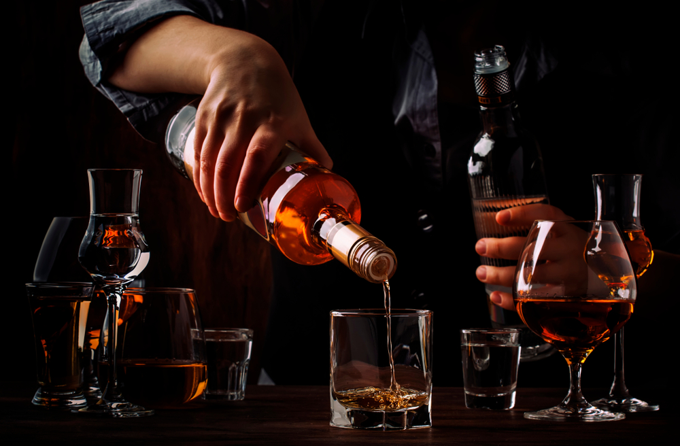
How far is the stemmed glass at (113, 266) from me, looking through this camera? Answer: roughly 72.4 cm
How far does the shot glass at (60, 340) sit from the drinking glass with golden drink at (642, 255)? Answer: roughly 48.6 cm
What distance separates the shot glass at (60, 340) from the camera? Answer: roughly 77.0 cm
Which one's further back, the spot at (617, 99) or the spot at (286, 178)? Answer: the spot at (617, 99)
What's the 3D distance the stemmed glass at (113, 266) to the spot at (103, 237)? Answer: roughly 2.4 cm
How far is the spot at (103, 237) from me, looking through this camera? Answer: roughly 72.7 cm
The drinking glass with golden drink at (642, 255) is how far from the camera? Answer: roughly 81.8 cm
What depth does the camera see the spot at (71, 383) at? Answer: roughly 77.1 cm
